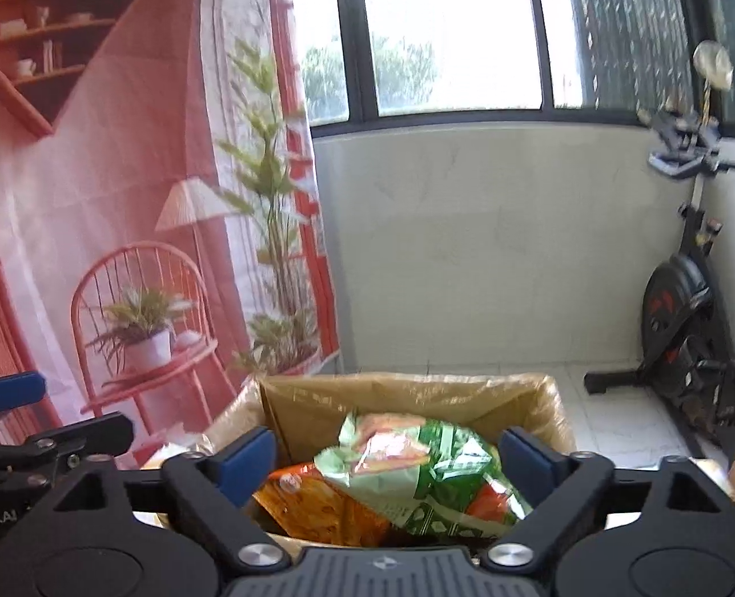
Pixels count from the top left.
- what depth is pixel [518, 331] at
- Somewhere near 1.63 m.
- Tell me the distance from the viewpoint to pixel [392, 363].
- I'd say 1.78 m.
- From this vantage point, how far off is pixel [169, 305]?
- 1.06 m or so.
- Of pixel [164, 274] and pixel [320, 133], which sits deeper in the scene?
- Looks like pixel [320, 133].
